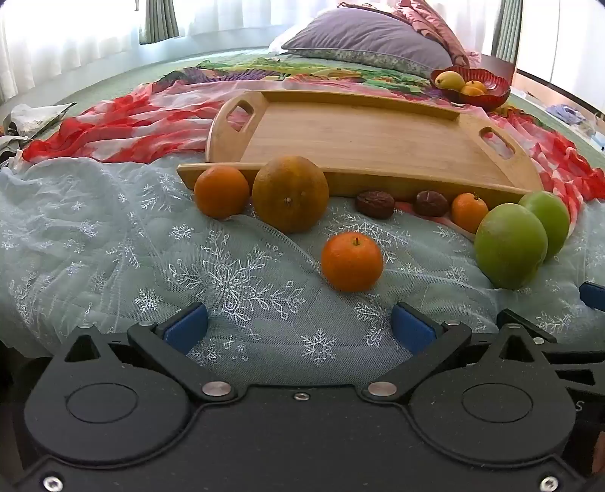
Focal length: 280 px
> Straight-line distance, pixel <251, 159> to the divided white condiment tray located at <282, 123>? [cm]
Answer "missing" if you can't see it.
missing
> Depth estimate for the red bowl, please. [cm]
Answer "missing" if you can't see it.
46.8
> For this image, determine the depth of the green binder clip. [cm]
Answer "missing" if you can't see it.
missing
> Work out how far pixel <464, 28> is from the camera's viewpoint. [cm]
116.6
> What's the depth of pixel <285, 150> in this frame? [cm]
27.0
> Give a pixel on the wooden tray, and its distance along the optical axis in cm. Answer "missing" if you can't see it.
<363, 136>, 30.2 cm
